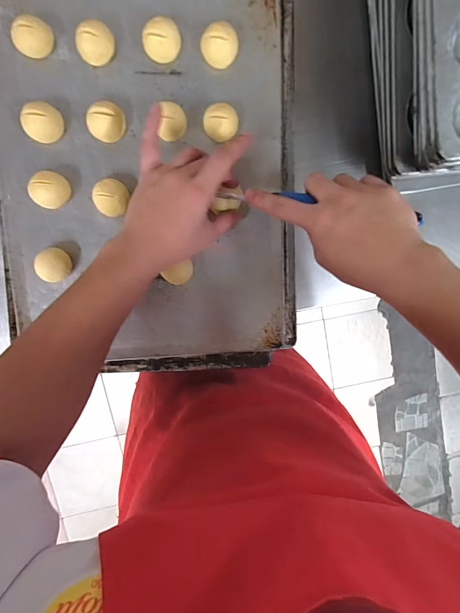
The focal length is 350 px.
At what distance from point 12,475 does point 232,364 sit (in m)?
0.28

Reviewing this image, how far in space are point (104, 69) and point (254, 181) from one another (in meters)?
0.21

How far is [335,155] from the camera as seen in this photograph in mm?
481

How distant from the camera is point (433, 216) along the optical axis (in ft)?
1.71

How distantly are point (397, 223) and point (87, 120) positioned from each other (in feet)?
1.14

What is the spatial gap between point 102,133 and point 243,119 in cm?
16.7

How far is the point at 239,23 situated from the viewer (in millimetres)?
400

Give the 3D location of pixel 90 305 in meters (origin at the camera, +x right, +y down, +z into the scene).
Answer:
(-0.127, -0.001, 0.314)

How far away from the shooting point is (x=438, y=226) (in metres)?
0.52

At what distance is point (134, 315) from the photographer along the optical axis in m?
0.45

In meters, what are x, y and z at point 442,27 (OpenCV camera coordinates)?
(0.194, -0.255, 0.316)

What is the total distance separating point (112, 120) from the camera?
387 mm

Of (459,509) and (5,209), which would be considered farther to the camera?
(459,509)

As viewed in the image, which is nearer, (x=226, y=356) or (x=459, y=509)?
(x=226, y=356)

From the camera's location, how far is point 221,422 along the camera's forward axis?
0.38 m

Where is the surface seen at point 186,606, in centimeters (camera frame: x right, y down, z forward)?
(-2.0, 13.8, 15.9)

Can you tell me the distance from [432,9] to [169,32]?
26.0 centimetres

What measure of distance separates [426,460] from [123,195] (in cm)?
174.8

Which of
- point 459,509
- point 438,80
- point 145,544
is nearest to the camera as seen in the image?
point 145,544

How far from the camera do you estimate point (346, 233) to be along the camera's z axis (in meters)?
0.31

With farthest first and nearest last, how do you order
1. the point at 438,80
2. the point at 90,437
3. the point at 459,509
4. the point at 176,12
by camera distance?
the point at 459,509, the point at 90,437, the point at 176,12, the point at 438,80

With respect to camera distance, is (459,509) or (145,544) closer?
(145,544)

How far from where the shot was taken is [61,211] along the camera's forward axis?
1.381 ft
